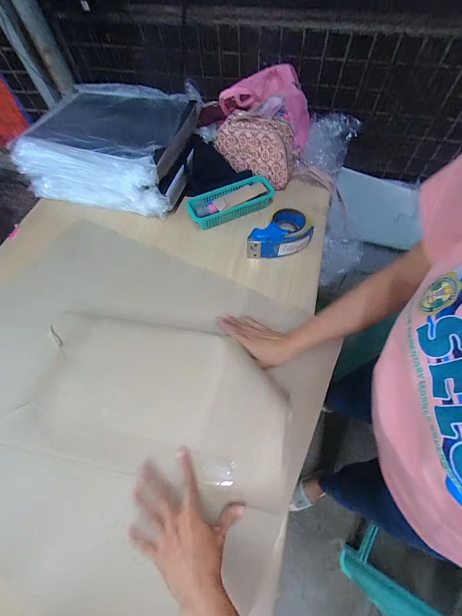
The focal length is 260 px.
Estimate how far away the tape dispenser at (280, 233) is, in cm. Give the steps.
Opposite edges: (248, 257), (304, 214)
Physical size ≈ 17.1 cm
Size in pixels = √((304 - 248)² + (257 - 214)²) = 71 px
Depth = focal length × physical size / size in pixels = 260 × 17.1 / 71 = 62.6 cm
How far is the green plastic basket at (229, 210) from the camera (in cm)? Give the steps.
Opposite edges: (190, 217), (273, 188)
Physical size ≈ 23.5 cm
Size in pixels = √((273 - 190)² + (217 - 188)²) = 88 px
Depth = focal length × physical size / size in pixels = 260 × 23.5 / 88 = 69.4 cm
